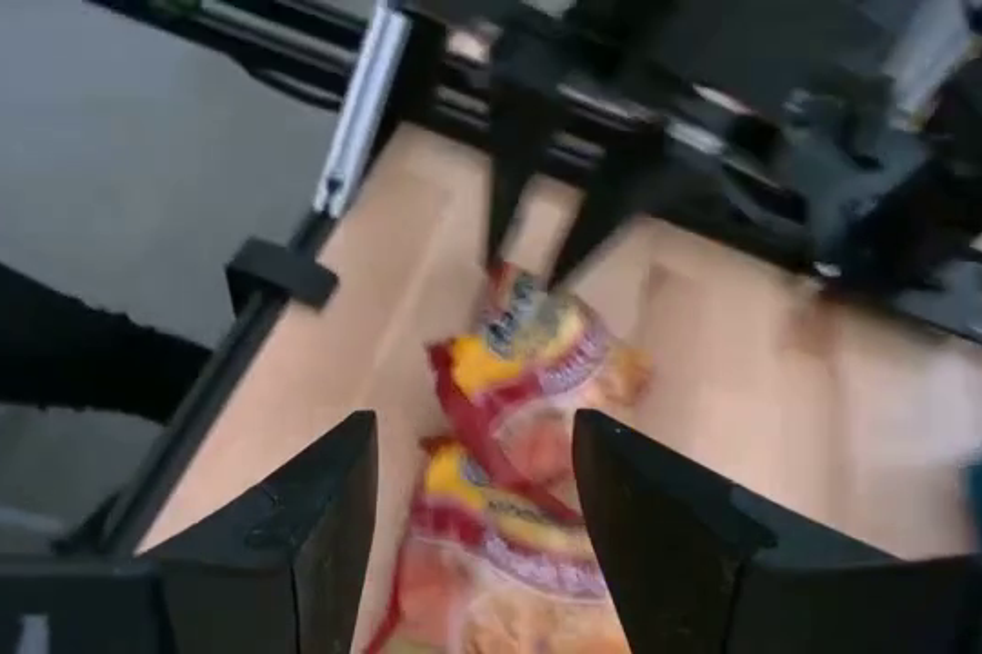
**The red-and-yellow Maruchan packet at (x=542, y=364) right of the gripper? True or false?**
true

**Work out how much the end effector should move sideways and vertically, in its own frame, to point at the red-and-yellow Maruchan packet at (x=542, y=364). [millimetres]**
44 right; 57 down

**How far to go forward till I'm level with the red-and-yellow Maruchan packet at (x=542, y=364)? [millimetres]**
159

